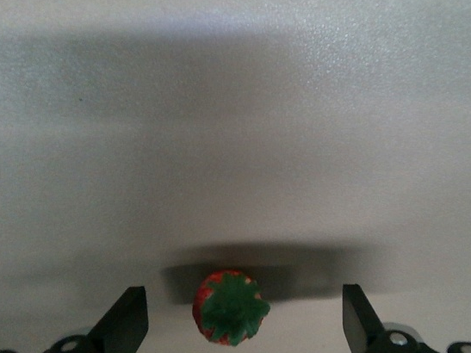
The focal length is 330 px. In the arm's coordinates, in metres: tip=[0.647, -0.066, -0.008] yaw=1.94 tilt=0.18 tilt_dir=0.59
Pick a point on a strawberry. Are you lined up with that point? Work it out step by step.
Strawberry: pixel (230, 306)
Going straight down, the gripper lands at: (245, 291)
Gap right in the image: about -0.006 m
Gap up in the image: about 0.009 m (as if seen from straight overhead; perspective puts the point's pixel below the landing spot)
Image right, in the arm's axes = (cos(yaw), sin(yaw)) = (cos(1.94), sin(1.94)) = (-0.361, 0.933)
Image up, in the arm's axes = (-sin(yaw), cos(yaw)) = (-0.933, -0.361)
Move = gap right * image right + gap up * image up = -0.006 * (-0.361, 0.933) + 0.009 * (-0.933, -0.361) = (-0.006, -0.009) m
Target = tip + move = (0.647, -0.066) + (-0.006, -0.009) = (0.641, -0.075) m
Length of the move = sqrt((-0.006)^2 + (-0.009)^2) = 0.011 m
Lined up (within 0.02 m)? 0.011 < 0.02, so yes
